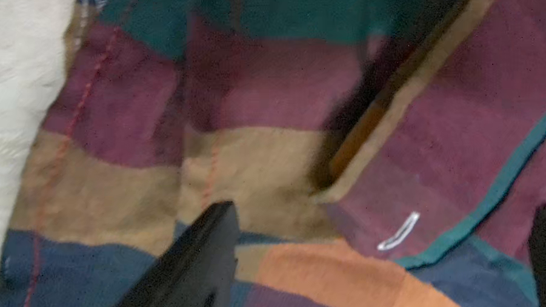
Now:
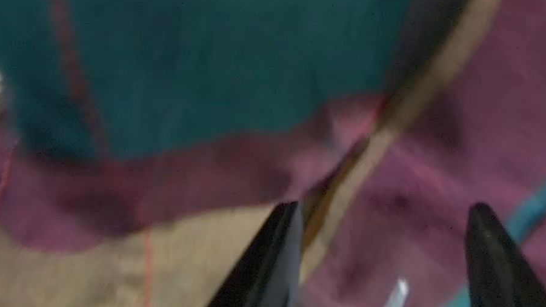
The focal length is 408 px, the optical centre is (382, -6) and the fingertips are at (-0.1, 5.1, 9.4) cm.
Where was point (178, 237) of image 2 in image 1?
[236, 149]
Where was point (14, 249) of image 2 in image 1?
[86, 160]
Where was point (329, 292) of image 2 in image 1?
[358, 209]
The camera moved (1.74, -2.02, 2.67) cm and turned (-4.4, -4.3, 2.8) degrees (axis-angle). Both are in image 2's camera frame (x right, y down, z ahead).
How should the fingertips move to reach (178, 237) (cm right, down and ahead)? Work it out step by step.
Same point in image 1: (236, 149)
Lens distortion: small
Without the rotation = (236, 149) rotated by (4.4, 4.3, -2.8) degrees = (280, 117)
Shift in y = 117 - 237 = -120 px
Pixels from centre = 117 - (-6) = 123 px
Depth = (focal length * move down - pixels from centre * move ahead) / shift = (408 * (-2.02) - 123 * 2.67) / (-120) = (-824.16 - 328.41) / (-120) = -1152.57 / (-120) = 9.6 cm
Right of the camera: about -4.8 cm
Down from the camera: about 5.4 cm
Offset = (right, down, depth) - fingertips = (-4.8, 5.4, 9.6) - (-0.1, 5.1, 9.4) = (-4.7, 0.3, 0.2) cm
Is that point where the fingertips would close? maybe
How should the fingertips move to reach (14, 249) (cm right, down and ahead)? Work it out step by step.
Same point in image 1: (86, 160)
Lens distortion: small
Without the rotation = (86, 160) rotated by (4.4, 4.3, -2.8) degrees = (145, 130)
Shift in x = 145 - 14 = 131 px
Pixels from centre = 145 - 382 = -237 px
Depth = (focal length * move right - pixels from centre * move ahead) / shift = (408 * 1.74 - (-237) * 2.67) / 131 = (709.92 - (-632.79)) / 131 = 1342.71 / 131 = 10.2 cm
Right of the camera: about -9.2 cm
Down from the camera: about 6.0 cm
Offset = (right, down, depth) - fingertips = (-9.2, 6.0, 10.2) - (-0.1, 5.1, 9.4) = (-9.1, 0.9, 0.8) cm
Is that point where the fingertips would close? no
